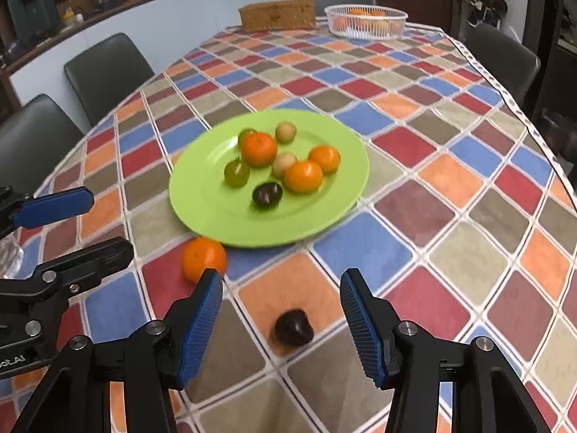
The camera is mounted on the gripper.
Q: If this were one lens of a stereo pair, which would show the smaller disparity between left and right images: the large orange at (260, 146) or the dark fruit at (293, 331)?
A: The large orange
Q: After mirroring the image top-to-bottom, which would appear higher, the large orange at (260, 146) or the dark fruit at (293, 331)?
A: The dark fruit
Q: If the image is revealed gradually from the bottom up, which of the dark fruit at (293, 331) or the large orange at (260, 146) appears last?
A: The large orange
Q: Advising a photographer using on-camera flash on two matching objects: which risks being underexposed, the dark fruit at (293, 331) or the large orange at (260, 146)?
A: The large orange
